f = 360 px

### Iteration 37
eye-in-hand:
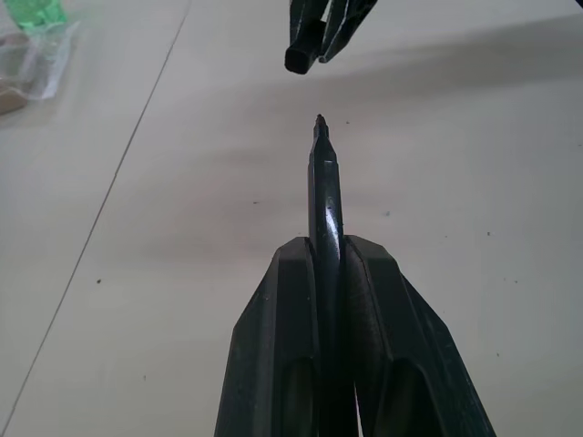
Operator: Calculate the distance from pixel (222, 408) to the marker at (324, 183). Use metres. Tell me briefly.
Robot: approx 0.062 metres
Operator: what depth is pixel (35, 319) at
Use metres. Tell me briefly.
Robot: Looks like 0.213 metres.

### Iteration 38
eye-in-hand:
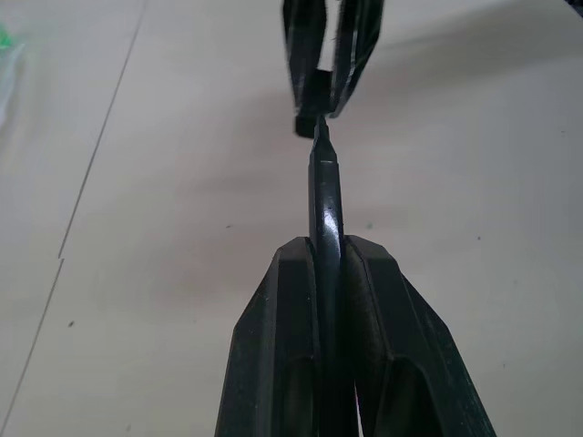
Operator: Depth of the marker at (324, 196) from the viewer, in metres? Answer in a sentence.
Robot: It's roughly 0.099 metres from the lens.

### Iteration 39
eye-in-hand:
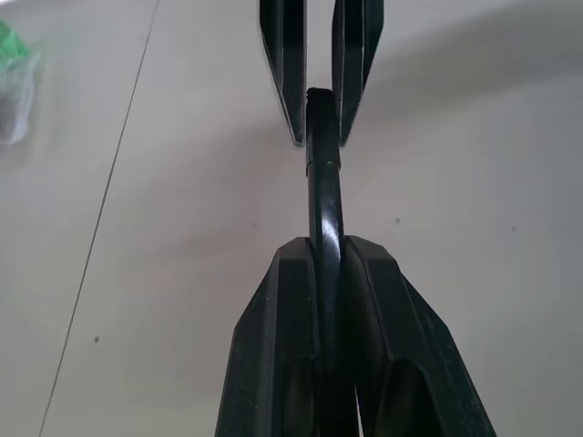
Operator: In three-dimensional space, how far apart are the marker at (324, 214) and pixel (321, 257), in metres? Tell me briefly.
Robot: Around 0.013 metres.
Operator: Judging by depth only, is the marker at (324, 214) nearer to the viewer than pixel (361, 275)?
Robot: No.
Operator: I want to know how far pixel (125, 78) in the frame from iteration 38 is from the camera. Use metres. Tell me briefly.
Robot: About 0.340 metres.
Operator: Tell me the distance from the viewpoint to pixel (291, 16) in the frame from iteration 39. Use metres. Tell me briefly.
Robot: 0.109 metres or so.

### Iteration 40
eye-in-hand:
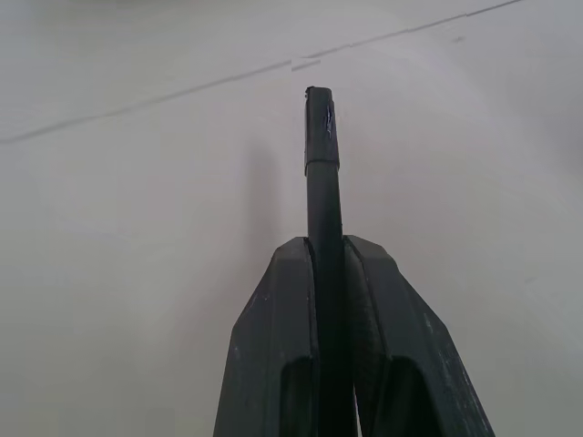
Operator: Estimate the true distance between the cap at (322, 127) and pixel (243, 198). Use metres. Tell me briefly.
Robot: About 0.052 metres apart.
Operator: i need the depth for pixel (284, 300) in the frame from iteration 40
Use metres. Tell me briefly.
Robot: Depth: 0.066 metres.
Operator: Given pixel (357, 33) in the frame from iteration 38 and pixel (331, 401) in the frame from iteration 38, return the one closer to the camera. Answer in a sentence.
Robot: The nearer one is pixel (331, 401) in the frame from iteration 38.
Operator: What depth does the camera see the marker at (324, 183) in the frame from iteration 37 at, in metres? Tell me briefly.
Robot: 0.099 metres from the camera.
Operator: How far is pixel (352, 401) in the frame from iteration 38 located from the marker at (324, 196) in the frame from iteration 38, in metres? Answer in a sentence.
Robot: The distance is about 0.051 metres.
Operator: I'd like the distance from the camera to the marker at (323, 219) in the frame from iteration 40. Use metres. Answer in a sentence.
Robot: The camera is 0.093 metres from the marker at (323, 219) in the frame from iteration 40.
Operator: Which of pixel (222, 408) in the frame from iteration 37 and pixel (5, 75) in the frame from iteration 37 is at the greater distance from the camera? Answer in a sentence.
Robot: Pixel (5, 75) in the frame from iteration 37 is deeper.
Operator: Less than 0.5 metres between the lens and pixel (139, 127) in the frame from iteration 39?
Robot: Yes.
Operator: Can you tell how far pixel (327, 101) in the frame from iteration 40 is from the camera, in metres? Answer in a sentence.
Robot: The camera is 0.116 metres from pixel (327, 101) in the frame from iteration 40.
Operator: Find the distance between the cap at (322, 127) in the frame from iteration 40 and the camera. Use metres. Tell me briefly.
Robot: About 0.110 metres.
